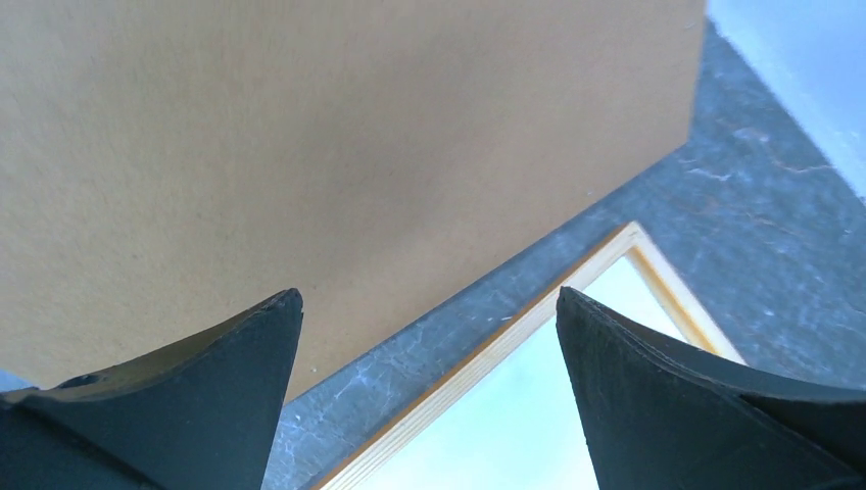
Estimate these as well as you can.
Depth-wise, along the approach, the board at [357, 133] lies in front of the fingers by 9.7cm.
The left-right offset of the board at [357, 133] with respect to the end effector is 3.4cm to the left.
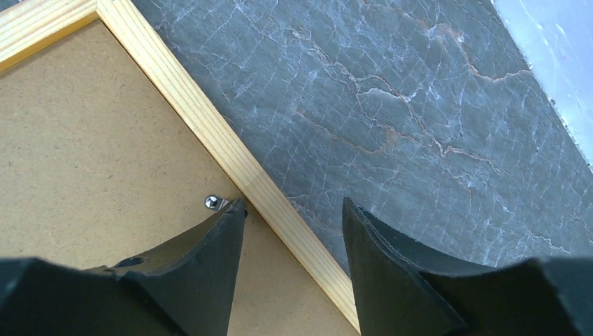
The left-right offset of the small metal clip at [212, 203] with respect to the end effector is 4.0cm to the left.
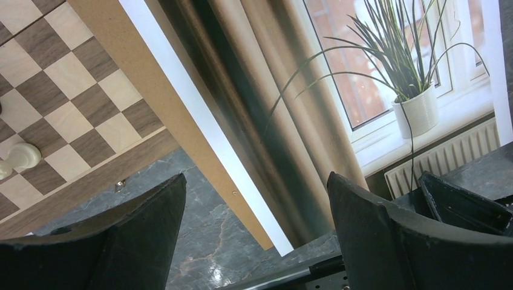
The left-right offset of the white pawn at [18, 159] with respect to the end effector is 21.4cm to the left.
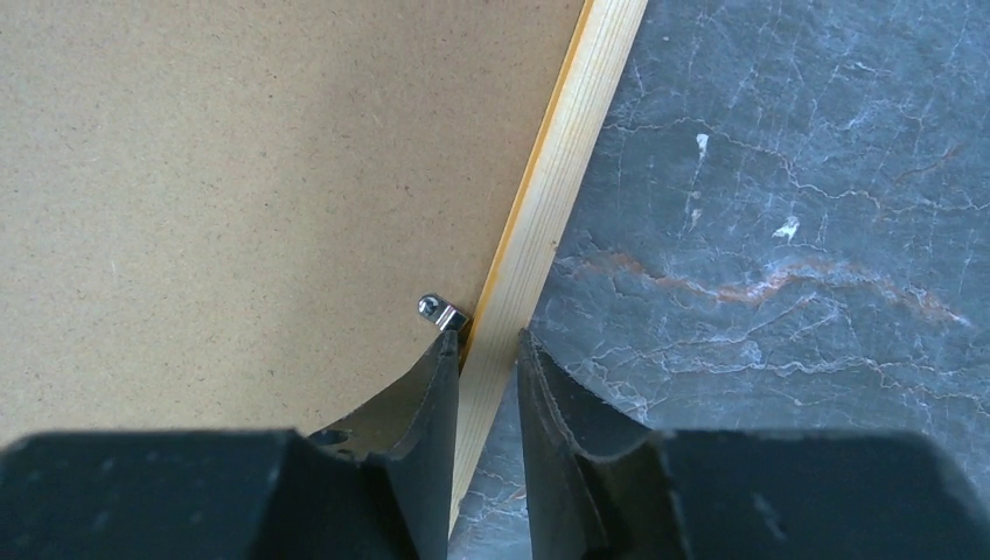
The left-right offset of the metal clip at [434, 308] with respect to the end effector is 1.7cm to the left.
